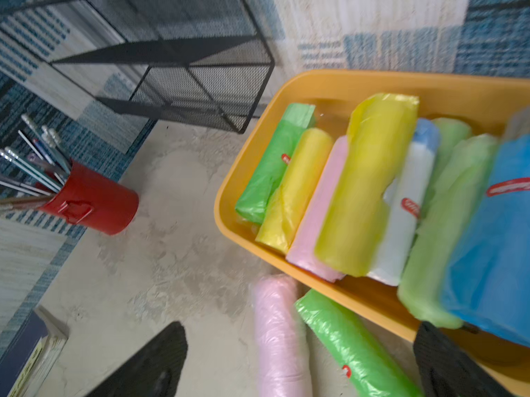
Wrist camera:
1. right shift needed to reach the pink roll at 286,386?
No
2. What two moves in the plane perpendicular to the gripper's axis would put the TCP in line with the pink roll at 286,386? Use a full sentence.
In the end effector's frame, pointing the fingers straight at the pink roll at 286,386 calls for a shift of 0.013 meters left and 0.150 meters down.
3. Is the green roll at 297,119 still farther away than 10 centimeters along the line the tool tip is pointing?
Yes
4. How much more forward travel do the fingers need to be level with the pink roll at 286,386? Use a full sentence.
The fingertips would draw level with the pink roll at 286,386 after a forward move of 0.064 meters.
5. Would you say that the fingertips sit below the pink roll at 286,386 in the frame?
No.
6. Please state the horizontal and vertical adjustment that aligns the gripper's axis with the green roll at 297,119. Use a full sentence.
The in-plane displacement from the gripper axis to the green roll at 297,119 amounts to 0.004 meters left and 0.049 meters up.
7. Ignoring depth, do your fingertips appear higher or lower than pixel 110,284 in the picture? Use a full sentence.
The fingertips are lower in the picture.
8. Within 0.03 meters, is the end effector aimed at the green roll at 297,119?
No
